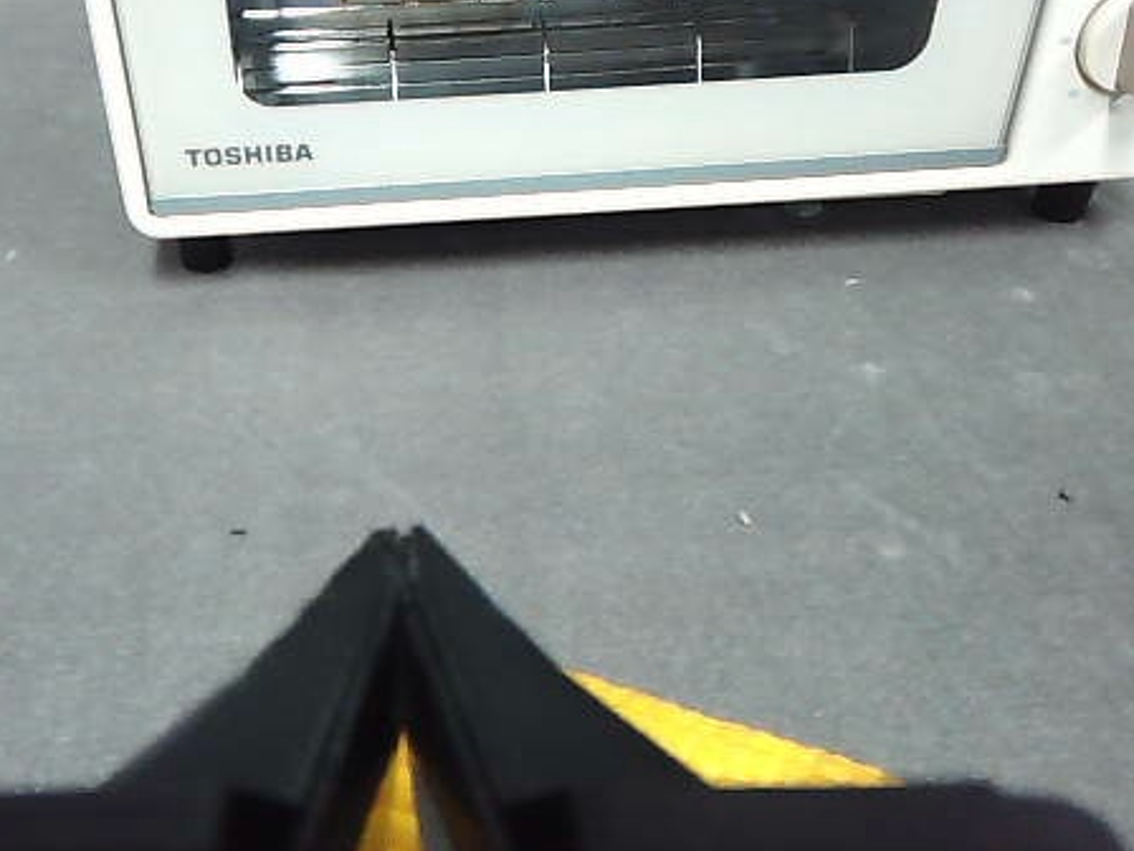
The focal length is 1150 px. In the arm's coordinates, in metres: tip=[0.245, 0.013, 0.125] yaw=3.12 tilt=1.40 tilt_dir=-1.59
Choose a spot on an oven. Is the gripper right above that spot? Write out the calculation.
Oven: pixel (583, 163)
Going straight down, the gripper lands: below the picture
Error right in the picture ~ 0.059 m
Error up in the picture ~ 0.272 m
Picture right, in the arm's axes = (cos(yaw), sin(yaw)) = (cos(3.12), sin(3.12)) = (-1.000, 0.022)
Picture up, in the arm's axes = (-sin(yaw), cos(yaw)) = (-0.022, -1.000)
Move = error right * picture right + error up * picture up = 0.059 * (-1.000, 0.022) + 0.272 * (-0.022, -1.000) = (-0.065, -0.271) m
New position = tip + move = (0.245, 0.013) + (-0.065, -0.271) = (0.180, -0.258) m
Distance to move = sqrt((-0.065)**2 + (-0.271)**2) = 0.279 m
Lined up (within 0.02 m)? 0.279 >= 0.02, so no
